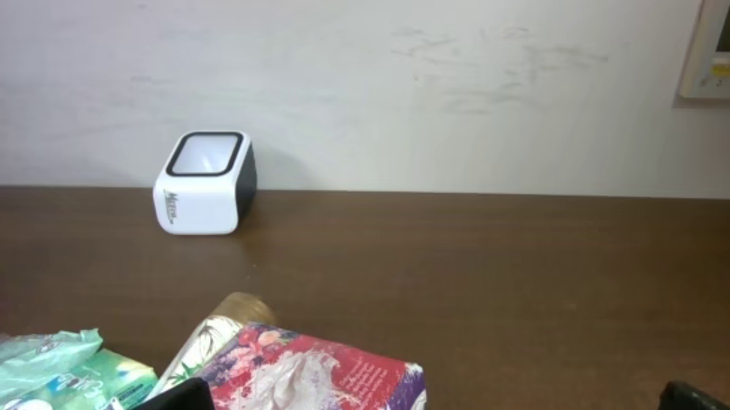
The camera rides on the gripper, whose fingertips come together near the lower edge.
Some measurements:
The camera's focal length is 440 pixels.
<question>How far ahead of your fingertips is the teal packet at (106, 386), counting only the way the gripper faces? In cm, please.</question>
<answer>13.5</answer>
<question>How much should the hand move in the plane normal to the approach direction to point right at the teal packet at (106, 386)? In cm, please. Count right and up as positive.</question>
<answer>[-20.1, -12.1]</answer>
